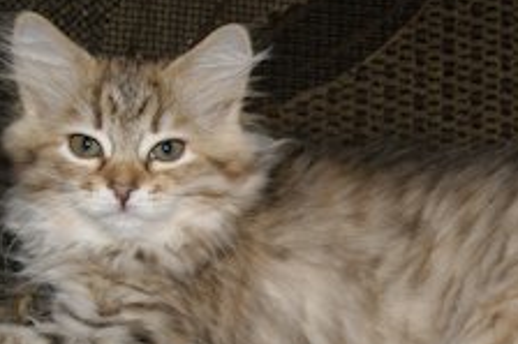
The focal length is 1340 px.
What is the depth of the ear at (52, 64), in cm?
69.5
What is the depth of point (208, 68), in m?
0.682
